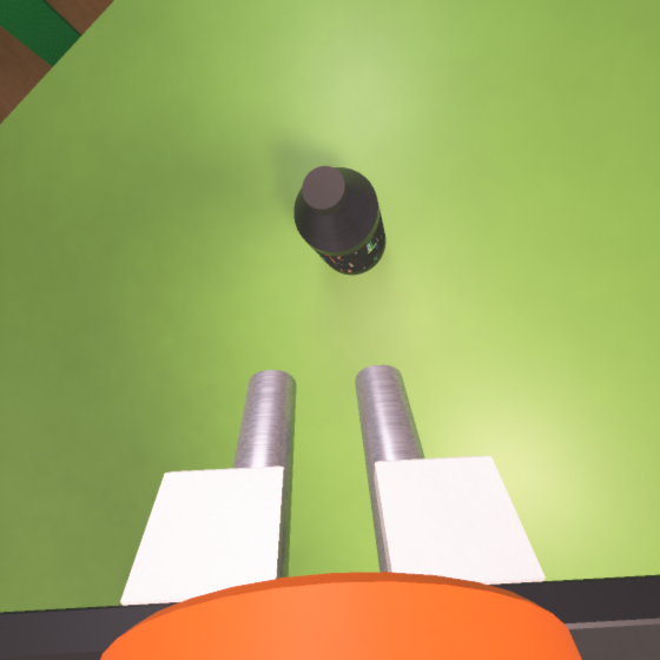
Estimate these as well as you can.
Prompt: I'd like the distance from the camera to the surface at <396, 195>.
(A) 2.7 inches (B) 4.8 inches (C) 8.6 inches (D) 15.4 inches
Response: D

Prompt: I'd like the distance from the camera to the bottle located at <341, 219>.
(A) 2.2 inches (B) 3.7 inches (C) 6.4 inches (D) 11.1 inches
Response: D

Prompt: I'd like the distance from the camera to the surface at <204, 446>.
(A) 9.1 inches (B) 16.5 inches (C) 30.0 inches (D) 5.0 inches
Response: B

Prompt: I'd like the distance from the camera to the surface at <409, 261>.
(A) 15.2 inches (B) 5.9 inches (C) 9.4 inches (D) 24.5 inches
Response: A

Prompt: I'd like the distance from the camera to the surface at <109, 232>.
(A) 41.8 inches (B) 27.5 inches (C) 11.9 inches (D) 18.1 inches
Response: D

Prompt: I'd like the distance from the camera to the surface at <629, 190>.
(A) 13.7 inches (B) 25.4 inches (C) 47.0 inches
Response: A

